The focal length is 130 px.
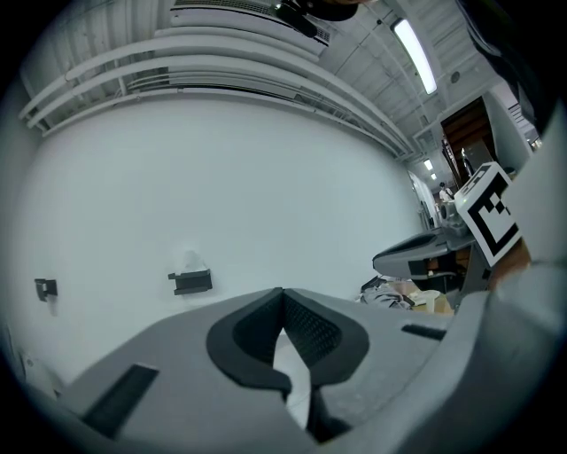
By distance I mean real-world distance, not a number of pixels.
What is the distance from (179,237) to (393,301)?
1122 mm

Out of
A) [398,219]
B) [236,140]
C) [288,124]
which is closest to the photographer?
[236,140]

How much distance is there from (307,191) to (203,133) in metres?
0.854

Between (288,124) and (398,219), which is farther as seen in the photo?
(398,219)

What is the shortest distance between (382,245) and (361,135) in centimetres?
188.2

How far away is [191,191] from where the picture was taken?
24.95 inches

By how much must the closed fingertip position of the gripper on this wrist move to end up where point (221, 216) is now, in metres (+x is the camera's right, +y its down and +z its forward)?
(-0.325, -0.097, 0.557)

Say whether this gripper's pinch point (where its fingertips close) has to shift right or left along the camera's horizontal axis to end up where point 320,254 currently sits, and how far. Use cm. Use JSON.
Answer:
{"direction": "right", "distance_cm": 24.6}

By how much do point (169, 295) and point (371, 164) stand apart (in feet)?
7.925

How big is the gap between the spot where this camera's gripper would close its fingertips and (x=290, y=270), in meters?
0.659

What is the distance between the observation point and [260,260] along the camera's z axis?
68.7 centimetres

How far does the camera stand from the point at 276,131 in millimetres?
1013

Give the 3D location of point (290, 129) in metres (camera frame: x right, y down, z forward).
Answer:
(0.082, -0.899, 1.091)

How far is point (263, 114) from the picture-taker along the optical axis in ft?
3.342

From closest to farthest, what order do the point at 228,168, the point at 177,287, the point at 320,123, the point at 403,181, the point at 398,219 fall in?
the point at 177,287 < the point at 228,168 < the point at 320,123 < the point at 398,219 < the point at 403,181

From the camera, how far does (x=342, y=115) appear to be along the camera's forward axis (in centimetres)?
142.9

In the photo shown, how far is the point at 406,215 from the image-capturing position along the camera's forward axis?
1691 mm

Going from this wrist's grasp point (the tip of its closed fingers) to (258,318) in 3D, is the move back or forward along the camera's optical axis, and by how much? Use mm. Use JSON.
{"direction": "back", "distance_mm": 32}

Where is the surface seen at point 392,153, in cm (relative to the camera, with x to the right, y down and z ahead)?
(246.1, -158.8, 226.3)

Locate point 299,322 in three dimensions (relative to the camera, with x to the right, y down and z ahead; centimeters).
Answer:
(1.3, 7.1, 8.4)

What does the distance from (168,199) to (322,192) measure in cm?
101.0

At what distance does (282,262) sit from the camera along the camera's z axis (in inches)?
28.79

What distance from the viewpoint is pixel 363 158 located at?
152.5 cm

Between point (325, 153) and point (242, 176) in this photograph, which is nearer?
point (242, 176)

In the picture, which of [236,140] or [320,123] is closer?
[236,140]

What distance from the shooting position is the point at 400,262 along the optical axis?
120 millimetres

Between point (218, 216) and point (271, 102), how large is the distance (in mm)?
1374
